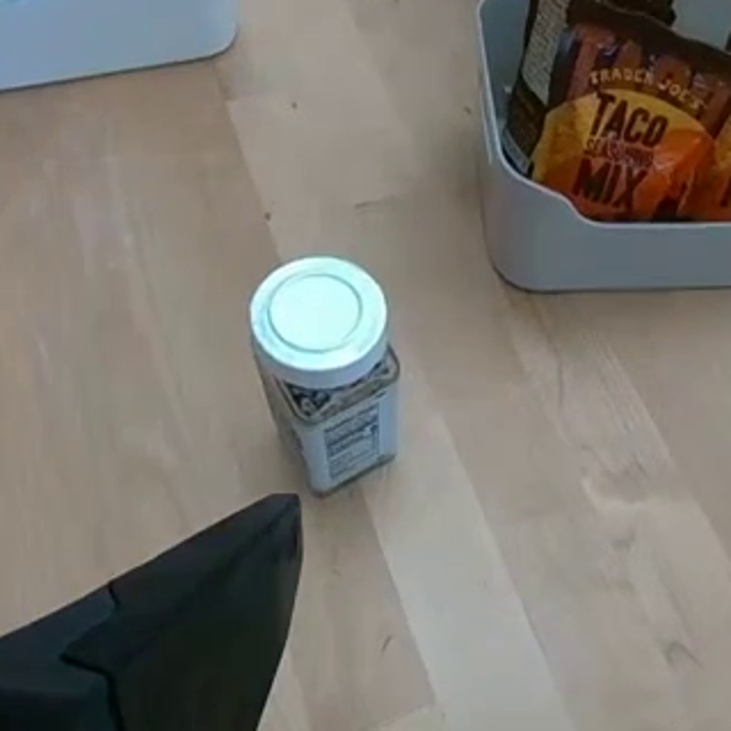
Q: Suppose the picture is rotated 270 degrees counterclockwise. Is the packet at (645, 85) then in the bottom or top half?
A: Bottom
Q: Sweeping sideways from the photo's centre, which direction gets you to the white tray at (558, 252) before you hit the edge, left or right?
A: Right
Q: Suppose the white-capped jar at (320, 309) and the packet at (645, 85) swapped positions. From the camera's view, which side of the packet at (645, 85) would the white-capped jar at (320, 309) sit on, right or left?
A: Right
